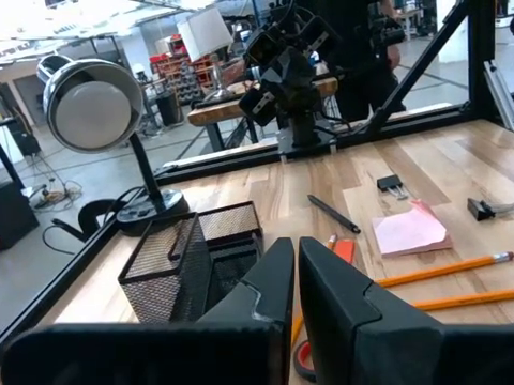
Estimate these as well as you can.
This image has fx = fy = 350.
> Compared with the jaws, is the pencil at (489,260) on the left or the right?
Right
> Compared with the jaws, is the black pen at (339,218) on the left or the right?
Right
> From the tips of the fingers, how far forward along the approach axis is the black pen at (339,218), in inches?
13 inches
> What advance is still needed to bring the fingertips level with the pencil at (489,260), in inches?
8 inches
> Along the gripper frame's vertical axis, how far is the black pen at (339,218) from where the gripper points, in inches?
Down by 5 inches
